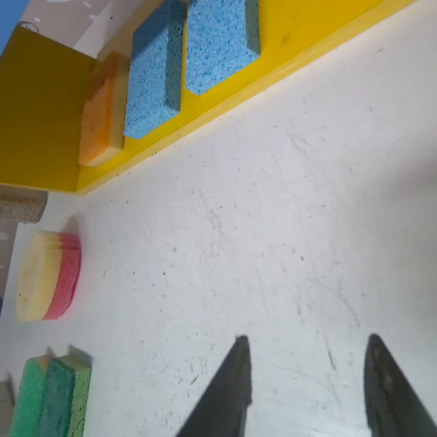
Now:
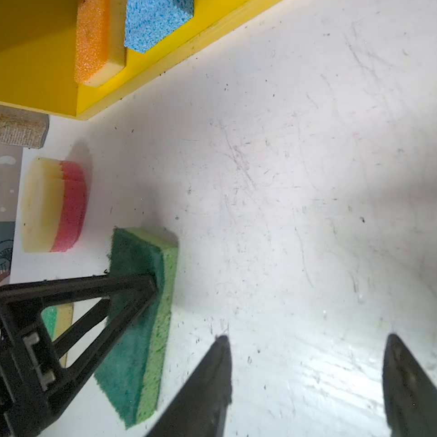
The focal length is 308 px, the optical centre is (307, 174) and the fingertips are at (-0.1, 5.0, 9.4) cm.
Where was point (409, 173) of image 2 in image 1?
[329, 222]
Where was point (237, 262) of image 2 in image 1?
[213, 304]
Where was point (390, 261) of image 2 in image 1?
[320, 287]
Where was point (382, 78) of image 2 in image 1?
[310, 156]
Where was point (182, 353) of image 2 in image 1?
[165, 396]
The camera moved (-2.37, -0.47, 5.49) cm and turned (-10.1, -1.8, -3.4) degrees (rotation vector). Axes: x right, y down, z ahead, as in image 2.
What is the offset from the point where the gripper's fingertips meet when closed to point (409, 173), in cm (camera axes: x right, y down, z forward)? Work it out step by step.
Match in image 1: (329, 222)
Lens distortion: small
Corrected for the turn = (329, 222) rotated by (10.1, 1.8, 3.4) degrees = (337, 169)
Shift in x = 337 - 409 = -72 px
Pixels from centre = 337 - 307 = 30 px
Depth = (focal length · move right - pixels from centre · move ahead) / shift = (308 · (-2.37) - 30 · 5.49) / (-72) = (-729.96 - 164.7) / (-72) = -894.66 / (-72) = 12.4 cm
Right of the camera = (x - centre x) · depth / focal length = (409 - 307) · 12.4 / 308 = 4.1 cm
Down from the camera = (y - centre y) · depth / focal length = (173 - 174) · 12.4 / 308 = 0.0 cm
From the fingertips = (right, down, depth) - fingertips = (4.1, 0.0, 12.4) - (-0.1, 5.0, 9.4) = (4.2, -5.0, 3.0) cm
Between the fingers? no
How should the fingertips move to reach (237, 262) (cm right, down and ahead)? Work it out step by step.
Match in image 1: (213, 304)
Lens distortion: small, but non-square pixels can throw off triangulation
Depth by eye ≈ 18.4 cm
Right of the camera ≈ -4.2 cm
Down from the camera ≈ 4.9 cm
From the fingertips = (right, down, depth) - fingertips = (-4.2, 4.9, 18.4) - (-0.1, 5.0, 9.4) = (-4.1, -0.1, 9.0) cm
Between the fingers? no
